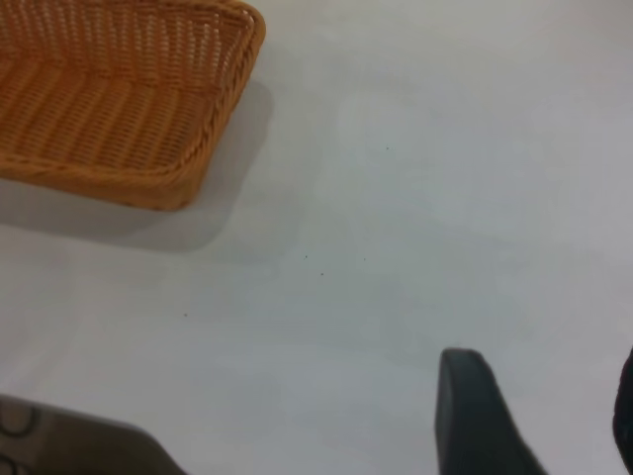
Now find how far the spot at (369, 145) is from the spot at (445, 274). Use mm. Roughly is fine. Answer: Roughly 142 mm in a straight line.
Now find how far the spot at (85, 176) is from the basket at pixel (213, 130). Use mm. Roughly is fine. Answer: Roughly 97 mm in a straight line.
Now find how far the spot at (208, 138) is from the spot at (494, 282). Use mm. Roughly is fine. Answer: Roughly 247 mm in a straight line.
